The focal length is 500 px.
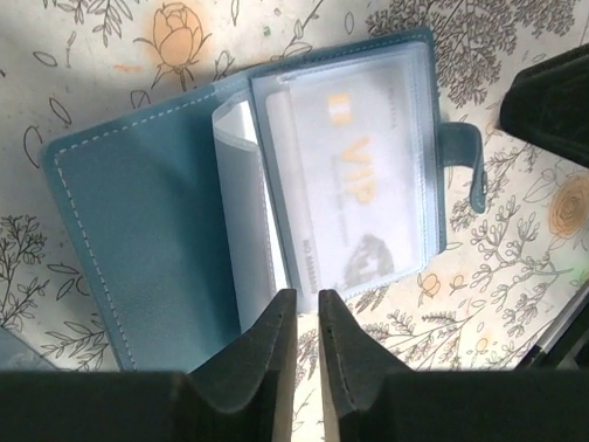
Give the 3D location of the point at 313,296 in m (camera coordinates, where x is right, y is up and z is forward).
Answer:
(0.008, -0.031, 0.207)

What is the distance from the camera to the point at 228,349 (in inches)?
3.78

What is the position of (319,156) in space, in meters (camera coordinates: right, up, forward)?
(0.009, 0.024, 0.186)

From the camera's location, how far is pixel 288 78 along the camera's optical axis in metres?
0.173

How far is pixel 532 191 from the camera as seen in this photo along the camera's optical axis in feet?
0.877

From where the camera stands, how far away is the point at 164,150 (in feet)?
0.508

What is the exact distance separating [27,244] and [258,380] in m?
0.117

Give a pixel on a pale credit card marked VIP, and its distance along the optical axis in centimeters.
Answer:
(351, 172), 19.5 centimeters

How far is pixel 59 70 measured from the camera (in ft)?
0.501

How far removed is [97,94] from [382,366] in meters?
0.124

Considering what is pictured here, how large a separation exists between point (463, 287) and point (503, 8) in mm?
138

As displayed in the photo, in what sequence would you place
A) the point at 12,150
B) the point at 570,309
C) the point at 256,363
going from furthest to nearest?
the point at 570,309, the point at 12,150, the point at 256,363

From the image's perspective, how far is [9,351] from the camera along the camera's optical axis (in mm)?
166

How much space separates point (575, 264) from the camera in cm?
30.9

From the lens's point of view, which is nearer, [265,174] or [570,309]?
[265,174]

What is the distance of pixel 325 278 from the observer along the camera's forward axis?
206 millimetres

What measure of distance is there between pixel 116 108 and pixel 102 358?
0.091 m

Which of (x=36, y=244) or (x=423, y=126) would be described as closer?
(x=36, y=244)
